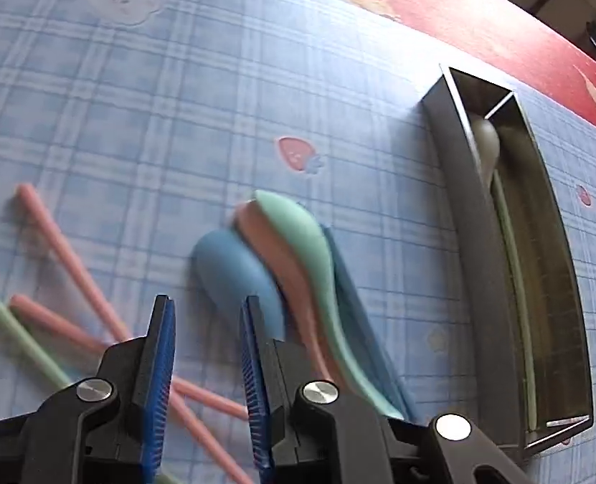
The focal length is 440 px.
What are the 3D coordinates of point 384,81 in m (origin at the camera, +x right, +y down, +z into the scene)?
(0.073, -0.126, 0.336)

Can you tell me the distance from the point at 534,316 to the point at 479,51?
289mm

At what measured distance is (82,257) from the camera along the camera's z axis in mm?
197

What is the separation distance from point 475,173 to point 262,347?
0.770ft

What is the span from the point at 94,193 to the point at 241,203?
0.08 metres

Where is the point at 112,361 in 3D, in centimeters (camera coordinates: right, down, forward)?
(-4.0, 2.8, 9.1)

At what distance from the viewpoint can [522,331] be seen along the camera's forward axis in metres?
0.30

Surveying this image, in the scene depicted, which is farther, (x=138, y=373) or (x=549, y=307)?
(x=549, y=307)

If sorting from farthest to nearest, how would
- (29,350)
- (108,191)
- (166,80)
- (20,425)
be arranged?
(166,80)
(108,191)
(29,350)
(20,425)

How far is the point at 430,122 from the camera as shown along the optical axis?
334 mm

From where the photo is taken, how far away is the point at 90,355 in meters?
0.18

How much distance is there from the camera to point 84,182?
209mm

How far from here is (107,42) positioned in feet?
0.81

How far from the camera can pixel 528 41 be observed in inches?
20.34

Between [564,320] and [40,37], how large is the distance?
1.376ft

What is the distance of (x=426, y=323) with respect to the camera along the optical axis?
26.5 centimetres

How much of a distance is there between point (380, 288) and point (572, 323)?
0.535 ft

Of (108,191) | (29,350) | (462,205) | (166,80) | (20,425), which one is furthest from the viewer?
(462,205)

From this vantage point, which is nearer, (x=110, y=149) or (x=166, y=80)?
(x=110, y=149)

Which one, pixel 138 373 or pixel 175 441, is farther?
pixel 175 441

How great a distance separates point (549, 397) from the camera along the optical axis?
283 mm

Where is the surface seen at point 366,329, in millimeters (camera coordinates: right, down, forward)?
(38, 47, 233)

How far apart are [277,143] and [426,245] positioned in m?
0.12
